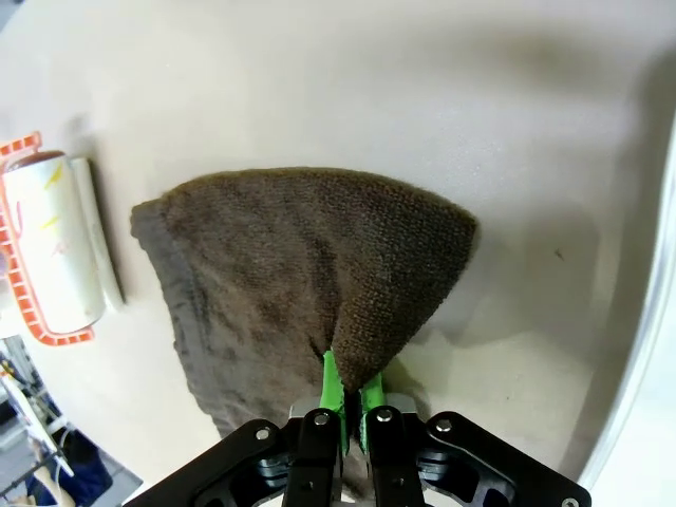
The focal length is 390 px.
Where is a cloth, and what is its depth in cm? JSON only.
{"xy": [282, 264], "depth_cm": 15.3}
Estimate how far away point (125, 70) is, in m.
0.166
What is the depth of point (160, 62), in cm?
15.4
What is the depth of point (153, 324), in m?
0.235
